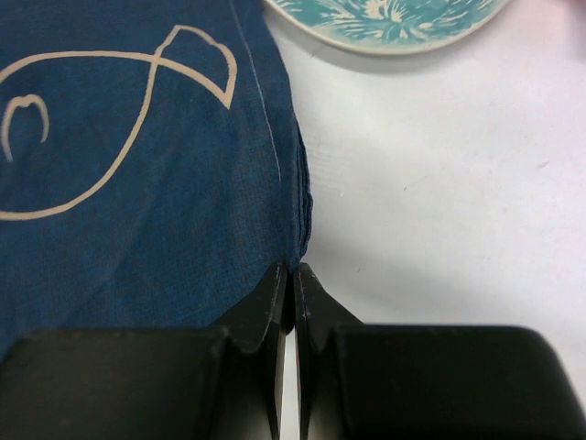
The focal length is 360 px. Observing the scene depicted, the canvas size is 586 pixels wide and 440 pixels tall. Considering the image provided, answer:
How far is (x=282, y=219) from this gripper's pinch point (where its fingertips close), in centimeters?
4.7

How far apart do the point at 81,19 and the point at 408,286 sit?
0.986 ft

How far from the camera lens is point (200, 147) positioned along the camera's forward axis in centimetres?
22.5

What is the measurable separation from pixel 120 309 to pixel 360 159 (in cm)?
18.9

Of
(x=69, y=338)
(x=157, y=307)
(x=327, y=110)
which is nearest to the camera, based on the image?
(x=69, y=338)

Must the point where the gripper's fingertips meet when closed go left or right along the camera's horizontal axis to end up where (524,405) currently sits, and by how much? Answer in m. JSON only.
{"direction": "right", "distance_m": 0.019}

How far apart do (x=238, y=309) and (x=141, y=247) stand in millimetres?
154

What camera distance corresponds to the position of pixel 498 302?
264mm

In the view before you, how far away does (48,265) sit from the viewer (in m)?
0.231

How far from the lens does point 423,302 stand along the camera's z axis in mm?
264

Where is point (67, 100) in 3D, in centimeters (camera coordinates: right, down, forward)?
(-15.3, -8.1, 24.6)

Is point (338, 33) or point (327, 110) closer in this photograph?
point (338, 33)

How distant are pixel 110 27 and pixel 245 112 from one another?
12.5 cm

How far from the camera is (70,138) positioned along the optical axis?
24.3cm

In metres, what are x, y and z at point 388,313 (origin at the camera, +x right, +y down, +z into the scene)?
(0.072, 0.069, 0.264)

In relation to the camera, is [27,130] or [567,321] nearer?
[27,130]

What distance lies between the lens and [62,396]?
3.0cm

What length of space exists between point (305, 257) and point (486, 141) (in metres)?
0.157

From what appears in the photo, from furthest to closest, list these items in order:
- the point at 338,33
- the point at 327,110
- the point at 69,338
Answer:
the point at 327,110 → the point at 338,33 → the point at 69,338

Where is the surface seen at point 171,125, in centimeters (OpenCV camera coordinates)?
(-7.7, -6.1, 23.6)

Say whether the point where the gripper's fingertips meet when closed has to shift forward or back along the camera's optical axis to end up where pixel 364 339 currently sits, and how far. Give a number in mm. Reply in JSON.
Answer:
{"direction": "back", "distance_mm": 116}

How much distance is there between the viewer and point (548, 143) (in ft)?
0.859

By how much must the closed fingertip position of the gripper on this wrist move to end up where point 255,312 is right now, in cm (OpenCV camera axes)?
(-0.9, 0.3, -5.9)

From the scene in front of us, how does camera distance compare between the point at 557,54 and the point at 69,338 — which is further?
the point at 557,54

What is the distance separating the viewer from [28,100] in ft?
0.801

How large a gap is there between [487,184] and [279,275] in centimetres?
20.7

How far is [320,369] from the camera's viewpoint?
0.143 feet
